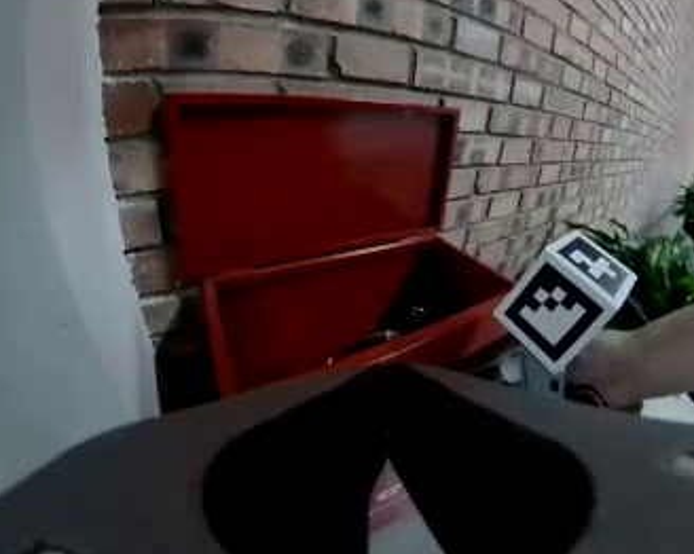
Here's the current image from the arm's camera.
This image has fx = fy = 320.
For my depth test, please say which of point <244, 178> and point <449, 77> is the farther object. point <449, 77>
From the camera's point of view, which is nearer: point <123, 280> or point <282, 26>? point <282, 26>
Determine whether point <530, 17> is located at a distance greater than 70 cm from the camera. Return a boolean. false
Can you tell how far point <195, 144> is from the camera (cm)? 28.6 cm
